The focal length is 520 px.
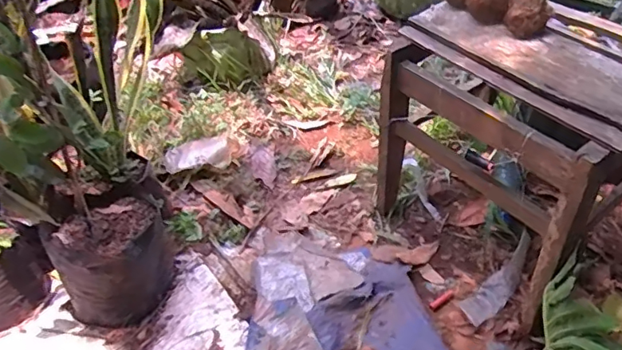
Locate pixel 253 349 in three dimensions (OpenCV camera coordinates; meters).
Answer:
(-0.101, 0.317, 0.995)

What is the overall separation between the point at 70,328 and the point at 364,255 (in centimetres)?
60.8

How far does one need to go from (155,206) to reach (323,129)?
0.635 metres

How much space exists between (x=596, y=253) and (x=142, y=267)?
91.3cm

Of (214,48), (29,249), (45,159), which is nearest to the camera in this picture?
(45,159)

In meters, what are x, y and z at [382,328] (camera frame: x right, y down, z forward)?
(0.138, 0.290, 1.009)

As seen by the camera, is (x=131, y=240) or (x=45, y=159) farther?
(x=131, y=240)

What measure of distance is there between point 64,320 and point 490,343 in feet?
2.767

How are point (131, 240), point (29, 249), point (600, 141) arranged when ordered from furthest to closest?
1. point (29, 249)
2. point (131, 240)
3. point (600, 141)

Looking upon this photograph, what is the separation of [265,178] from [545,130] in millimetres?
733

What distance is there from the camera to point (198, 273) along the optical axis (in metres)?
1.164

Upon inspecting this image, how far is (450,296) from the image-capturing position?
107.4 centimetres

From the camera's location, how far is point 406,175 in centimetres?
129.6

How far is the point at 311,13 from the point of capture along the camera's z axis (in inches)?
80.35

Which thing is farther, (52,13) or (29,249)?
(52,13)

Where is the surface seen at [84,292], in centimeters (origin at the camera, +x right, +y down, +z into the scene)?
(-42.0, 21.6, 103.7)

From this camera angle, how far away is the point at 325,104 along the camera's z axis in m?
1.642

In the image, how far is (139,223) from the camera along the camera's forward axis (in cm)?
105.5

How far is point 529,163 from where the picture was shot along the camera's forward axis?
791 millimetres

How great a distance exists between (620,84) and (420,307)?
0.545 metres

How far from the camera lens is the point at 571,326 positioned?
2.636ft

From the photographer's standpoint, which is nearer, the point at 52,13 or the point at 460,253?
the point at 460,253

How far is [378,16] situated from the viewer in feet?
7.024
